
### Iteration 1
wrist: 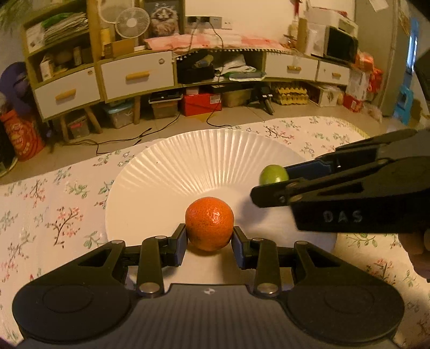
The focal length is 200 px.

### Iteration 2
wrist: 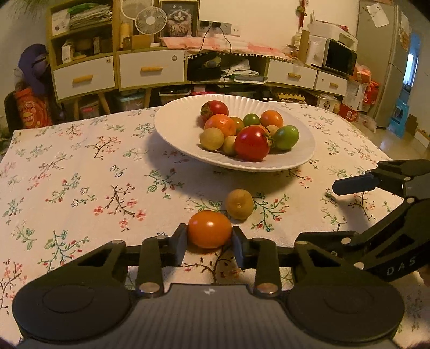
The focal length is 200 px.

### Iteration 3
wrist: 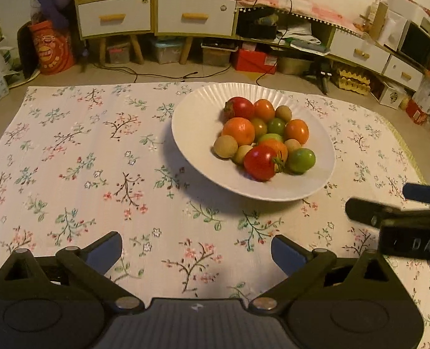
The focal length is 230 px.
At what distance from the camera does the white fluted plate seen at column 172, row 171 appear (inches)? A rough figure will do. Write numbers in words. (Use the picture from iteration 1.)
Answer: Nine inches.
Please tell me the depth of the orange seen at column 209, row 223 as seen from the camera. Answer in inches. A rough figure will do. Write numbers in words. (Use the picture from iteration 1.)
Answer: Five inches.
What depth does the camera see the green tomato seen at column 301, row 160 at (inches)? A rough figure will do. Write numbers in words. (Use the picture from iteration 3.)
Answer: Ten inches.
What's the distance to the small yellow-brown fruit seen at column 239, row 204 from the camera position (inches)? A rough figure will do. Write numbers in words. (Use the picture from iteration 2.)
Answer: Seven inches.
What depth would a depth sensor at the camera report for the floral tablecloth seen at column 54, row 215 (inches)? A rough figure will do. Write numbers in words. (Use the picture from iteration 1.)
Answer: Eight inches.
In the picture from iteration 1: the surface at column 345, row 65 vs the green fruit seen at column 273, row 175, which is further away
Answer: The surface at column 345, row 65.
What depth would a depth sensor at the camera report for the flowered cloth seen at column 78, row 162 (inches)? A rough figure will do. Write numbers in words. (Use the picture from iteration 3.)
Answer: Ten inches.
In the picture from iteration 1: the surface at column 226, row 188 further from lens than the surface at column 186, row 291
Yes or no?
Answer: Yes.
